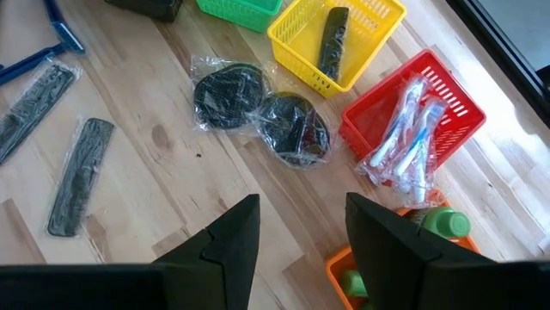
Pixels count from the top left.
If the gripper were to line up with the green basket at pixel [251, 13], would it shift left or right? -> Left
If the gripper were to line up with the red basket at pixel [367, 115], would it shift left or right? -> Right
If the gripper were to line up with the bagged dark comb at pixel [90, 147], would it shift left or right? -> Left
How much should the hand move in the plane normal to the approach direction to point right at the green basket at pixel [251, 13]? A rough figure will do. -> 4 cm left, 10 cm up
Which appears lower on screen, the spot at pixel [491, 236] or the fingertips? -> The spot at pixel [491, 236]
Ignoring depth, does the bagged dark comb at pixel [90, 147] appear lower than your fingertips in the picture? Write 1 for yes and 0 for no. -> 0
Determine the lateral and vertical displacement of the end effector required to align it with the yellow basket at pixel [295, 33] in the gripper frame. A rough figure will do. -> 1 cm right, 8 cm up
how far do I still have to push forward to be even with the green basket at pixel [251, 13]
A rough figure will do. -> 26 cm
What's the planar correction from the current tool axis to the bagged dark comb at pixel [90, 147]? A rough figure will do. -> 22 cm left, 4 cm down
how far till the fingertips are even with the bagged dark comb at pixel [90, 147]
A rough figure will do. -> 19 cm
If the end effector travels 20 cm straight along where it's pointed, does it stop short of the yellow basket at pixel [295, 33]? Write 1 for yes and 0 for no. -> 1
